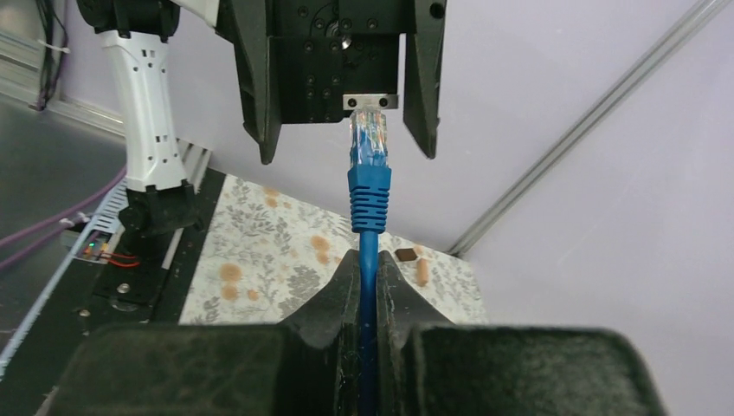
Query: Find the depth of the point at <439, 215>. Report lengths in cm.
Result: 104.0 cm
Query: What is the distance between the point at <222, 282> and the point at <27, 28>, measured point to point? Report lengths in cm.
Result: 66.1 cm
Query: Along the camera's depth axis, how much farther is the point at <241, 112> than the point at <685, 259>? Report lengths in cm.
Result: 16.2 cm
Query: Tell me the distance between the camera and the point at <222, 282>. Report lengths in cm.
Result: 62.9 cm
